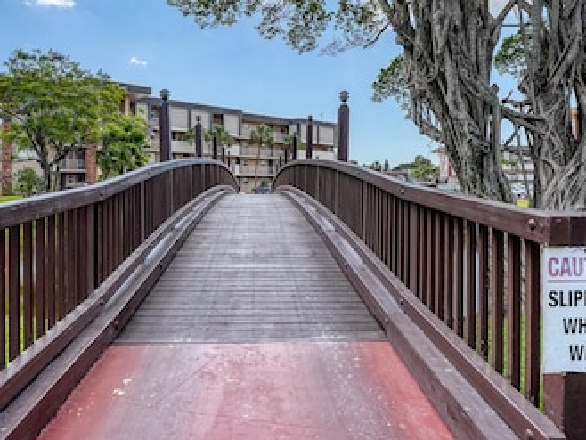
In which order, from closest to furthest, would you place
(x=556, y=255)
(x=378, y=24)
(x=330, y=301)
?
1. (x=556, y=255)
2. (x=330, y=301)
3. (x=378, y=24)

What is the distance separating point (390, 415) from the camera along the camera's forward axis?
7.21ft

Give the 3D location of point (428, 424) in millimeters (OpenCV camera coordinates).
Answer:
(535, 815, 2127)

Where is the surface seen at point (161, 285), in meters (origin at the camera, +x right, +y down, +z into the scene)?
(-1.08, 0.52, 4.02)

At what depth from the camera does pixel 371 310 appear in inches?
136

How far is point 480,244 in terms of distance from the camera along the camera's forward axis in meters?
2.28

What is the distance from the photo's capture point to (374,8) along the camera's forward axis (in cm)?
958

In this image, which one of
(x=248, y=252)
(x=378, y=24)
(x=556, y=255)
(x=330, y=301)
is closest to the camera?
(x=556, y=255)

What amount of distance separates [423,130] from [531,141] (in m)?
1.32

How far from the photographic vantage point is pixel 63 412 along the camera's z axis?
2121 mm

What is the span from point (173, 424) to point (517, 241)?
155cm

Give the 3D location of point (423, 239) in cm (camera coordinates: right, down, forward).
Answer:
(76, 10, 303)

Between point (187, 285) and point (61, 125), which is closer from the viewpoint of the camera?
point (187, 285)

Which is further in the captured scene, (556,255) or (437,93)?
(437,93)

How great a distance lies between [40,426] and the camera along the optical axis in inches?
77.2

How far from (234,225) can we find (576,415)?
5.63m

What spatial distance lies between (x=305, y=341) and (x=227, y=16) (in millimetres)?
7143

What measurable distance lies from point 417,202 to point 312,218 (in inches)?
149

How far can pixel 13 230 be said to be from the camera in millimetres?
2133

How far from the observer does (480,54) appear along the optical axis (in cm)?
580

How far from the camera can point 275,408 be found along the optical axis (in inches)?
87.8

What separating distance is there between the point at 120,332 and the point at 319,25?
8261 millimetres
